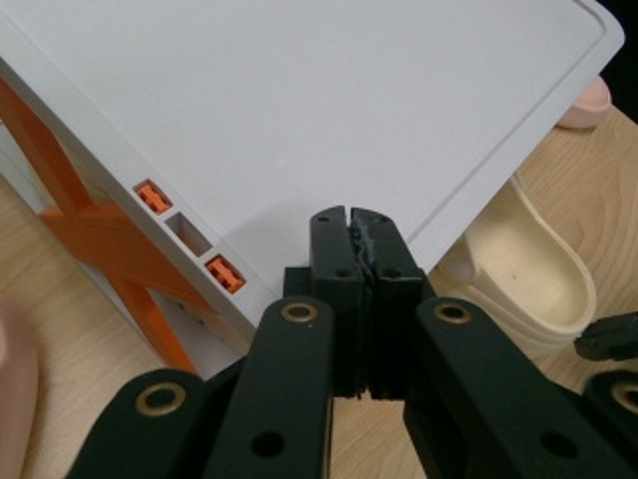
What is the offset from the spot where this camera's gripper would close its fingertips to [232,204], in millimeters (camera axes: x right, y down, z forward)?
(-29, -11, 1)

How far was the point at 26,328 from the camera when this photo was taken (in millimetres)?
217

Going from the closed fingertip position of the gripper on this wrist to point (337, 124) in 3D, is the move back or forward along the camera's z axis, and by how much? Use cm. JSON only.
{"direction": "forward", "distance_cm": 2.4}

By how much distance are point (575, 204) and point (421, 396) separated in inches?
15.99

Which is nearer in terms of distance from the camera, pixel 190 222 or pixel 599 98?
pixel 190 222

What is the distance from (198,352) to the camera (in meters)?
0.247

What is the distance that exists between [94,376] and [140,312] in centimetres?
6.4

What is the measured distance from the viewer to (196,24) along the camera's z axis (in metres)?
0.137

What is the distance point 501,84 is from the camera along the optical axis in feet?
0.549

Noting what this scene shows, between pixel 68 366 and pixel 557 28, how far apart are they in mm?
299

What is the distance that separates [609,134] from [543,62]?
37.4 cm

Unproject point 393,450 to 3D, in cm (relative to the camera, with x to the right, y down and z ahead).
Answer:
(4.5, 12.7, 26.2)

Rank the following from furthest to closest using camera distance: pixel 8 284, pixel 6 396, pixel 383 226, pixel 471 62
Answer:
pixel 8 284 > pixel 6 396 > pixel 471 62 > pixel 383 226

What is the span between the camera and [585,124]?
45.6 centimetres

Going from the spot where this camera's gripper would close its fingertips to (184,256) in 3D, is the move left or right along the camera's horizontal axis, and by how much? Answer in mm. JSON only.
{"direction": "left", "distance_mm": 38}

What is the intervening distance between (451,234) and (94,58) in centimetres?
11.4

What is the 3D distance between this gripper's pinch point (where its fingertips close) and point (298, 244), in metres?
0.012

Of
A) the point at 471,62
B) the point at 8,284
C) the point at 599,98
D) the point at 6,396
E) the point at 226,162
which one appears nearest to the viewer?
the point at 226,162

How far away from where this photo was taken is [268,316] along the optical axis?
0.230 ft

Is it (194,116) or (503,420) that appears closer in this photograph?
(503,420)

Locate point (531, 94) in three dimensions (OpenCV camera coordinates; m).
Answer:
(0.082, -0.056, 0.170)

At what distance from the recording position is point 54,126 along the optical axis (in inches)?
4.38

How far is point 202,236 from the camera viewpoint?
0.102 meters

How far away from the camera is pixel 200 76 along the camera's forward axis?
5.05 inches

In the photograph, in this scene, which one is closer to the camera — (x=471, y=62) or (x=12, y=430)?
(x=471, y=62)

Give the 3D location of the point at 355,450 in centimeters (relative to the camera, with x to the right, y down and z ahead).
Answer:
(2.2, 12.4, 25.6)
